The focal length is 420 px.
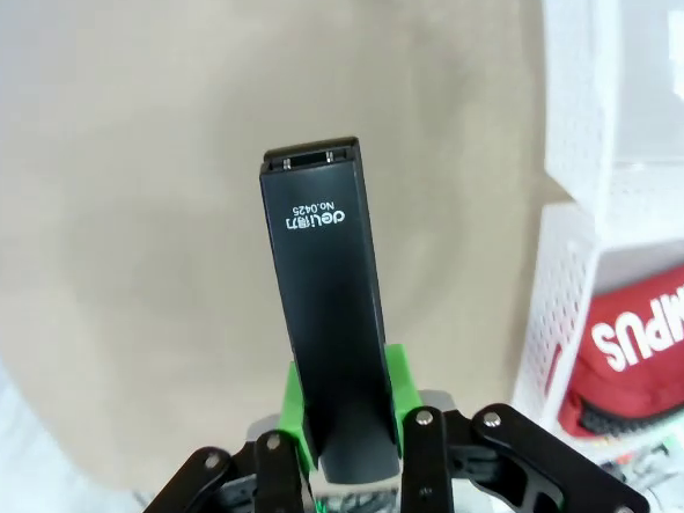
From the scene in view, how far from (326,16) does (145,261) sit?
17.8cm

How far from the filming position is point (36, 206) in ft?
0.72

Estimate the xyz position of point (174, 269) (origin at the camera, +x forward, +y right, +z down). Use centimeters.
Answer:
(24.8, -10.4, 0.8)

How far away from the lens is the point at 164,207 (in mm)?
228

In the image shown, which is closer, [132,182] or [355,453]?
[355,453]

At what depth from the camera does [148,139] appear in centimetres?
20.8

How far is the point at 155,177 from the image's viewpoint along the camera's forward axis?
0.22 meters

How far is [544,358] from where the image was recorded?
9.57 inches

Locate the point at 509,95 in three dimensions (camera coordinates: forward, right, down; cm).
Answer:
(20.9, 9.3, -8.9)

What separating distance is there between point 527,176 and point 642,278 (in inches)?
5.80

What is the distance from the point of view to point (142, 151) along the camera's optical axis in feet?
0.69

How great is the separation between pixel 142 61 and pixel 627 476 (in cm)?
102.7

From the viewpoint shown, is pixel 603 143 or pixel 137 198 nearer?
pixel 603 143

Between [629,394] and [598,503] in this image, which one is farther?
[629,394]

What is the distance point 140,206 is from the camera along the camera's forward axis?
22.7cm

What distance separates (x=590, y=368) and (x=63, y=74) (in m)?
0.36

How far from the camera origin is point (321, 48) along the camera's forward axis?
0.19 meters
